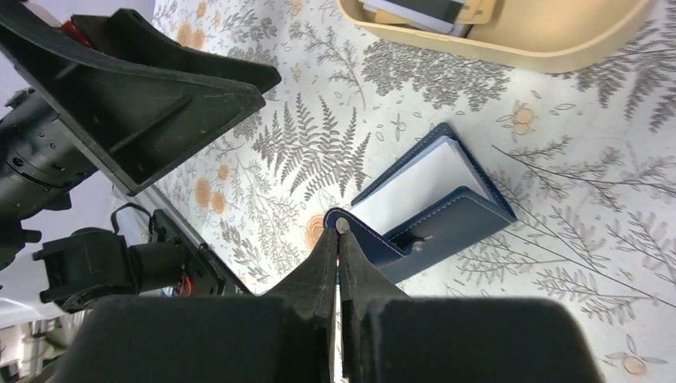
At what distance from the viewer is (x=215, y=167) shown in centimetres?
43.3

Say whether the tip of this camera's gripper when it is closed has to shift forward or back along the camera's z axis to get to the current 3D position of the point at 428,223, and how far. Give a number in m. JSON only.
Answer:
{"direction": "forward", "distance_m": 0.036}

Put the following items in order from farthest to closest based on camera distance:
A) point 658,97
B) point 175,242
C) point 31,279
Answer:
1. point 175,242
2. point 31,279
3. point 658,97

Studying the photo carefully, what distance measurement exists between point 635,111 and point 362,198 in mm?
182

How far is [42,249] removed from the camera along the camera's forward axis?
0.354 meters

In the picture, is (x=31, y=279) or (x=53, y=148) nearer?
(x=53, y=148)

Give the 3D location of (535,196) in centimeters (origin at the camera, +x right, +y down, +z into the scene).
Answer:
(11.9, 0.1, 21.0)

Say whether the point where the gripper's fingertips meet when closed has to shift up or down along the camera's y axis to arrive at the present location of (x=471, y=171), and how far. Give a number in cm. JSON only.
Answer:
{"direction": "up", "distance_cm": 3.4}

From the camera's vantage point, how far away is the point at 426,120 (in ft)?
0.834

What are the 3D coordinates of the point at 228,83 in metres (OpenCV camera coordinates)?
(-0.058, -0.057, 0.175)

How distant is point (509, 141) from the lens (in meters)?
0.218

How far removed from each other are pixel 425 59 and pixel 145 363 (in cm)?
26.3

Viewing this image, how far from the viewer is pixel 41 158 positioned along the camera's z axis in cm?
20.5

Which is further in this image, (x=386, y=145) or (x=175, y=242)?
(x=175, y=242)

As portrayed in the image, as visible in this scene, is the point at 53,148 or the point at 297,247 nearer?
the point at 53,148

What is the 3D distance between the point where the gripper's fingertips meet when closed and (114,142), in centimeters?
12.2

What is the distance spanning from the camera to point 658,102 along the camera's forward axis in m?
0.174

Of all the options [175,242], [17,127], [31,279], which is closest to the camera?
[17,127]

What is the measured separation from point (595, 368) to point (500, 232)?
209mm

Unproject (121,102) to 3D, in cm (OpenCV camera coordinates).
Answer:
(-10.9, -4.6, 16.9)

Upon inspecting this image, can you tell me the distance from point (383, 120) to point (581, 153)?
0.448 feet

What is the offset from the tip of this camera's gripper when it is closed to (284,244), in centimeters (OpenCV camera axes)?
(-5.8, 3.2, 20.5)

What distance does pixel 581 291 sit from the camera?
19.6 centimetres

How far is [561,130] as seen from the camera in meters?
0.201

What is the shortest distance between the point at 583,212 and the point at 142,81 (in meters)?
0.246

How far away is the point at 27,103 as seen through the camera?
0.658 feet

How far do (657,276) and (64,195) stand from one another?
37.1 centimetres
